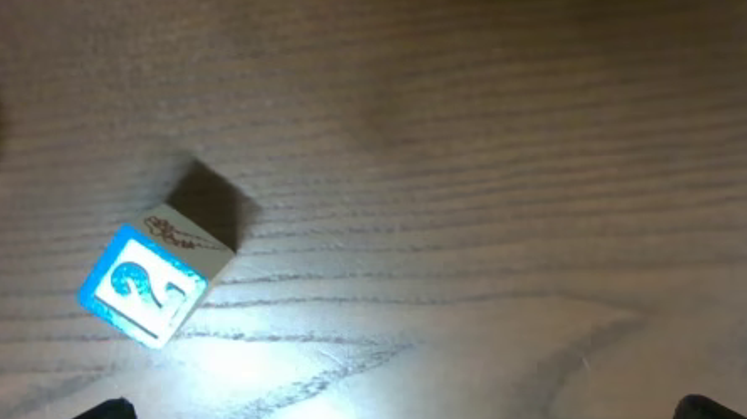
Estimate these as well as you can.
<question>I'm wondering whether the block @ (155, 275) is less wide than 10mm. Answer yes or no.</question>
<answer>no</answer>
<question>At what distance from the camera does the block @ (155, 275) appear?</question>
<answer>The block @ (155, 275) sits about 6.1in away.</answer>
